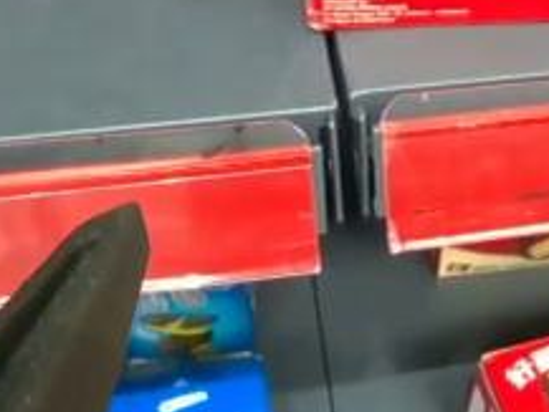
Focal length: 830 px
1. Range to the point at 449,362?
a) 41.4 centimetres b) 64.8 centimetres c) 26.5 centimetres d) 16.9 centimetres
b) 64.8 centimetres
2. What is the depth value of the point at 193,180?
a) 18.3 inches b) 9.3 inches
b) 9.3 inches
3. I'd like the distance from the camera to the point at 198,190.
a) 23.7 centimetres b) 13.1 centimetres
a) 23.7 centimetres
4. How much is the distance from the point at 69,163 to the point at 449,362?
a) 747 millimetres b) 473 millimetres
b) 473 millimetres
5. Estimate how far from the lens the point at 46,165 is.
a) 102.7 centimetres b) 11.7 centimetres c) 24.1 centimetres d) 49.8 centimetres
c) 24.1 centimetres
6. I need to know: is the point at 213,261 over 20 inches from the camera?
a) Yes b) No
b) No
